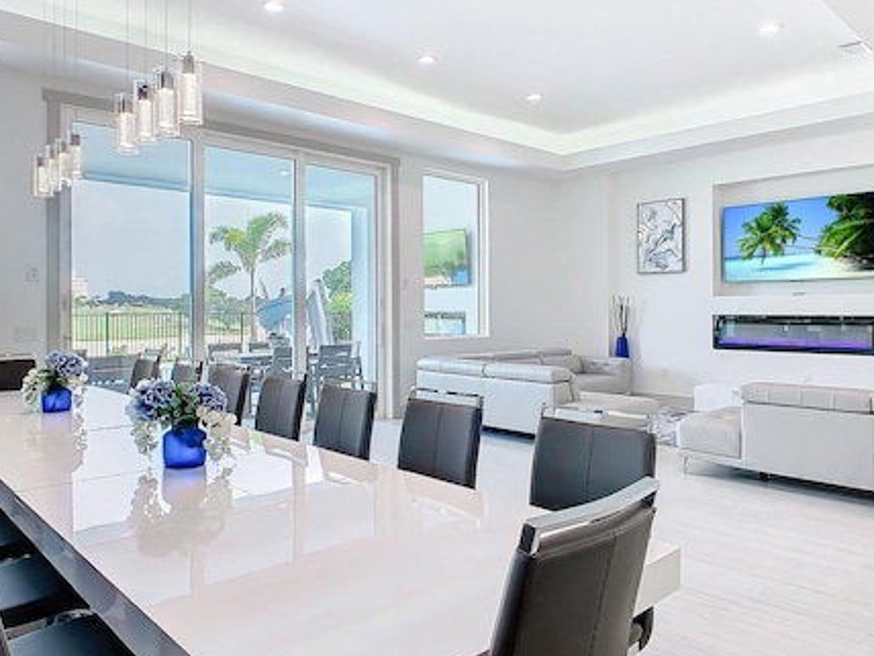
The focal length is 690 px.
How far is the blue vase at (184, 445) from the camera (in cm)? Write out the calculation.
Edge pixels: (161, 449), (206, 449)
True size: about 14.0 cm
Size in the image = 206 - 161 = 45 px
Distance = focal length * true size / size in the image = 690 * 14.0 / 45 = 214.7 cm
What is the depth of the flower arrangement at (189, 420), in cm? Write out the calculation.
Edge pixels: (129, 422), (234, 422)
True size: about 31.9 cm
Size in the image = 234 - 129 = 105 px
Distance = focal length * true size / size in the image = 690 * 31.9 / 105 = 209.6 cm
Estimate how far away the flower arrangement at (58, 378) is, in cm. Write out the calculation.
Edge pixels: (22, 380), (87, 380)
True size: about 30.2 cm
Size in the image = 87 - 22 = 65 px
Distance = focal length * true size / size in the image = 690 * 30.2 / 65 = 320.6 cm
